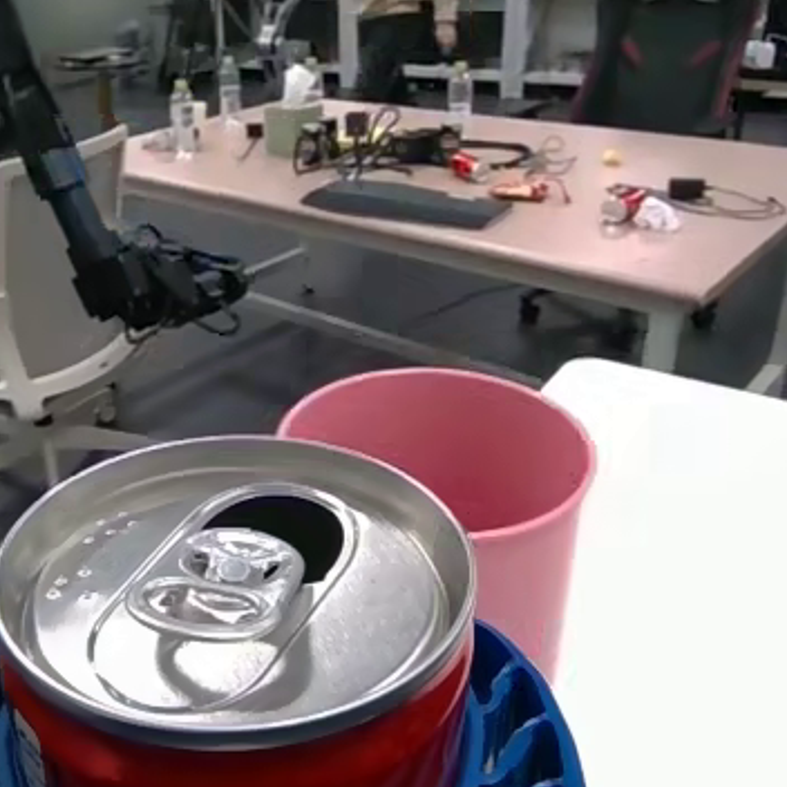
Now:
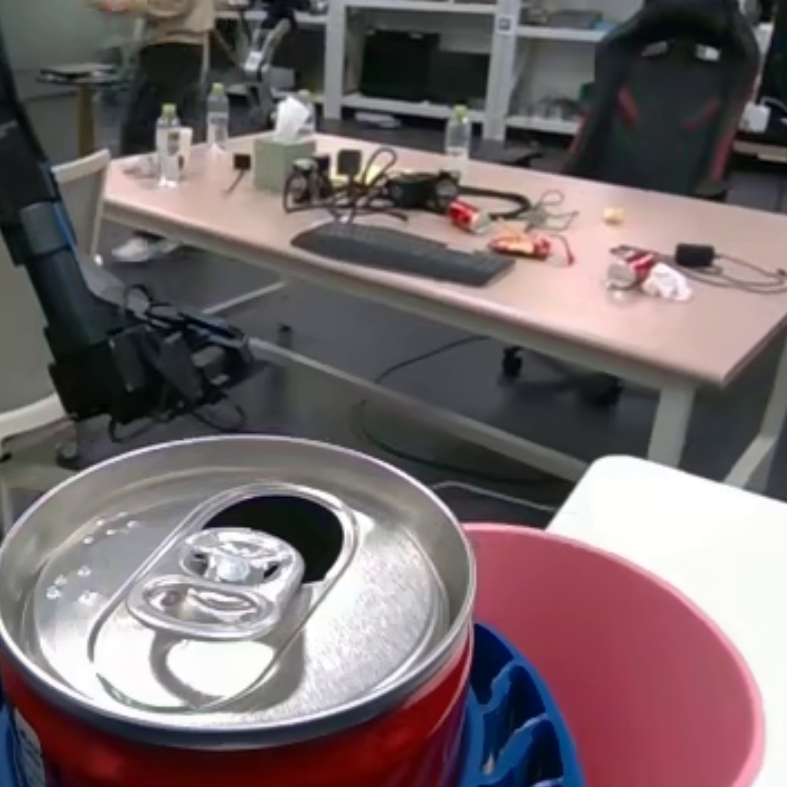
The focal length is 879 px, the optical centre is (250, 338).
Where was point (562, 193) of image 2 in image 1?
[562, 139]
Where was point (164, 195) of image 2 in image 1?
[181, 166]
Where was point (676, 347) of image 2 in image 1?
[661, 272]
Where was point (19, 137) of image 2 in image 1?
[39, 98]
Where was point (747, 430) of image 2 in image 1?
[758, 358]
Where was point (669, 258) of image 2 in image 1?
[661, 192]
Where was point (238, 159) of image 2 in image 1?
[250, 128]
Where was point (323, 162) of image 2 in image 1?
[330, 125]
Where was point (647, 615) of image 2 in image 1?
[533, 425]
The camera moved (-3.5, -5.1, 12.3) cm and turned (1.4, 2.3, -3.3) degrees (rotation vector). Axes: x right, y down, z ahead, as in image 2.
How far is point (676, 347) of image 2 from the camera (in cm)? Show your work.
Match in image 1: (661, 272)
Lens distortion: small
Without the rotation = (661, 272) rotated by (-1.4, -2.3, 3.3) degrees = (621, 317)
Shift in x = 621 - 676 = -55 px
Pixels from centre = 621 - 250 = 371 px
Depth = (focal length * move right - pixels from centre * move ahead) / shift = (879 * (-3.5) - 371 * 12.3) / (-55) = (-3076.5 - 4563.3) / (-55) = -7639.8 / (-55) = 138.9 cm
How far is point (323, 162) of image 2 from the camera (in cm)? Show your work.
Match in image 1: (330, 125)
Lens distortion: small
Without the rotation = (330, 125) rotated by (-1.4, -2.3, 3.3) degrees = (306, 152)
Shift in x = 306 - 323 = -17 px
Pixels from centre = 306 - 250 = 56 px
Depth = (focal length * move right - pixels from centre * move ahead) / shift = (879 * (-3.5) - 56 * 12.3) / (-17) = (-3076.5 - 688.8) / (-17) = -3765.3 / (-17) = 221.5 cm
